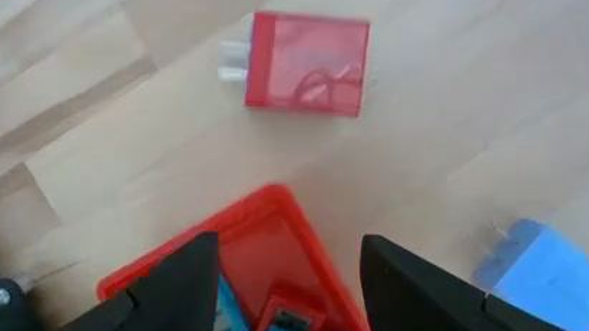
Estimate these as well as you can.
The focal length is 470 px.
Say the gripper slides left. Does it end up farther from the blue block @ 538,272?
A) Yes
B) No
A) Yes
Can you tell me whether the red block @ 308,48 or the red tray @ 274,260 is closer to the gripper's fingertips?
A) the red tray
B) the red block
B) the red block
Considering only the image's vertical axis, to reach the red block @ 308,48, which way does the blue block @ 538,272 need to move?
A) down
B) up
B) up
